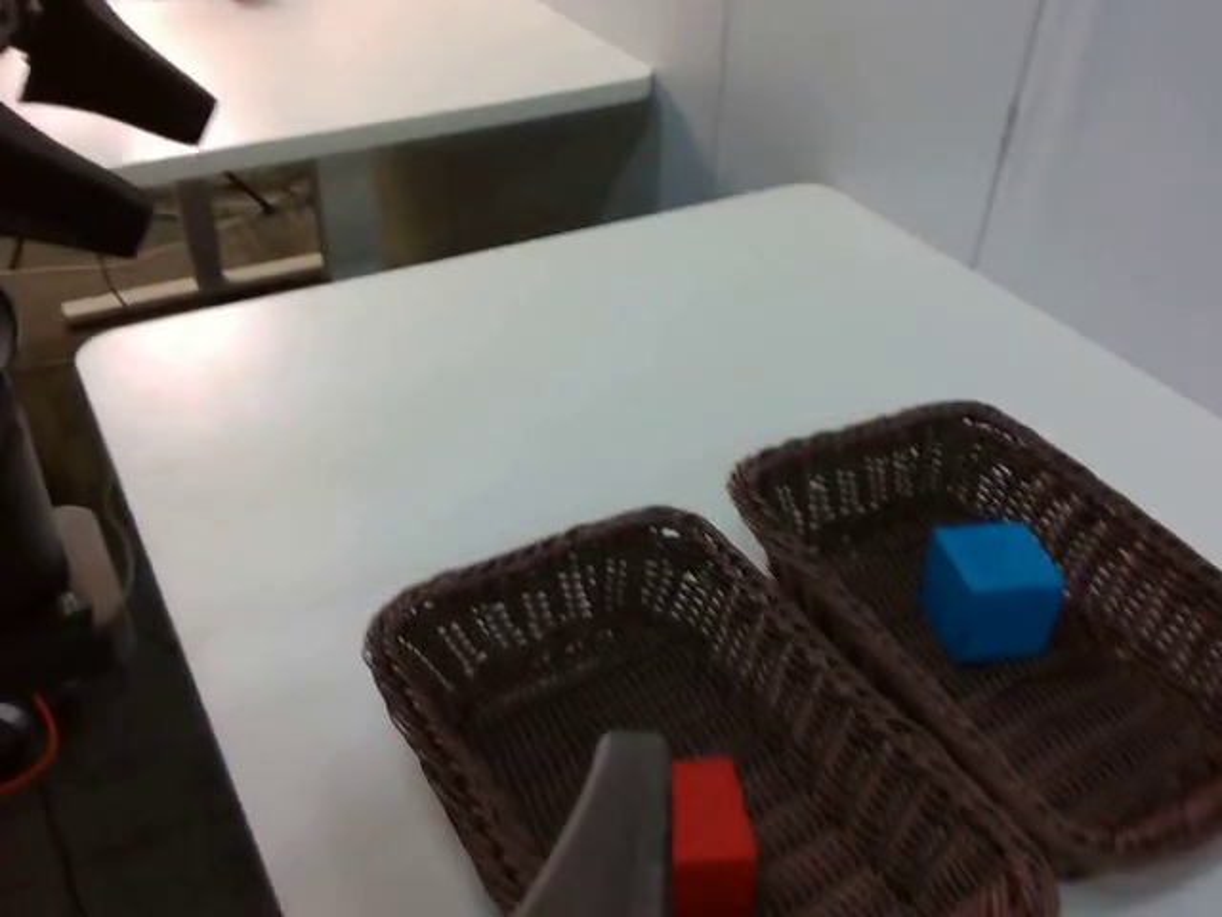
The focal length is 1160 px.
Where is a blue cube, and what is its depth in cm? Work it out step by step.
Pixel: (990, 597)
Opposite edges: (921, 598), (1061, 586)
Apparent size = √((1061 - 921)² + (598 - 586)²) = 141 px
Physical size ≈ 7.3 cm
Distance from the camera = focal length · physical size / apparent size = 1160 · 7.3 / 141 = 60.1 cm
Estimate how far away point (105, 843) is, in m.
1.35
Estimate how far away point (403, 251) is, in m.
1.89
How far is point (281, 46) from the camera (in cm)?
135.5
